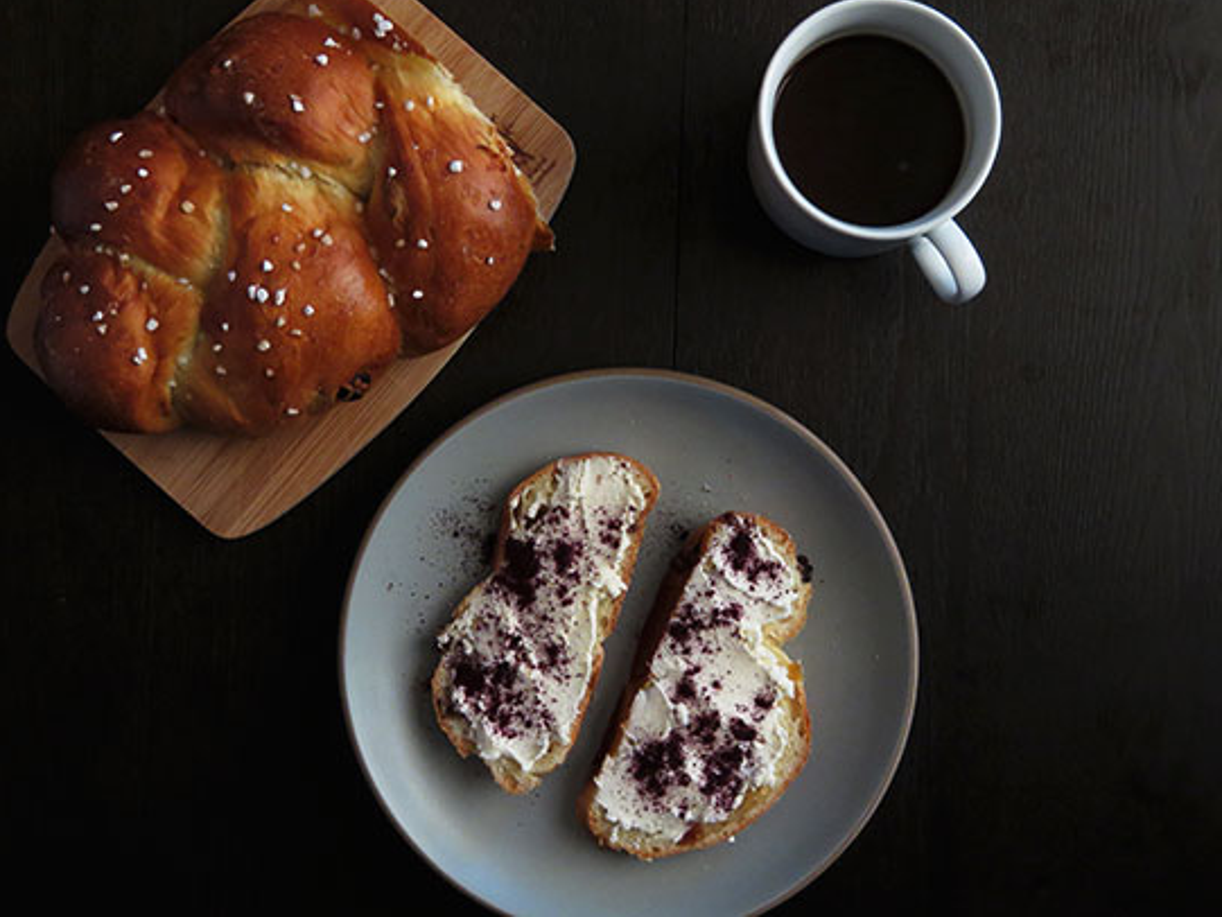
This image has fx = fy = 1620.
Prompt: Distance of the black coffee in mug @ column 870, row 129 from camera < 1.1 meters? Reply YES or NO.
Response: YES

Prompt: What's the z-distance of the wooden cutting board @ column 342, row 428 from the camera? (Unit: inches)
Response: Approximately 24.5 inches.

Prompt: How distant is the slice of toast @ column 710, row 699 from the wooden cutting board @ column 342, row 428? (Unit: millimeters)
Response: Roughly 175 millimeters in a straight line.

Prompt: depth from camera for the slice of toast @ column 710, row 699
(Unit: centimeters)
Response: Approximately 62.0 centimeters.

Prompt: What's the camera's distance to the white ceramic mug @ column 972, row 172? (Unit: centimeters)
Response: 57.3 centimeters, roughly.

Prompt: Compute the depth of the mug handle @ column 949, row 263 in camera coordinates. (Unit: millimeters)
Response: About 572 millimeters.

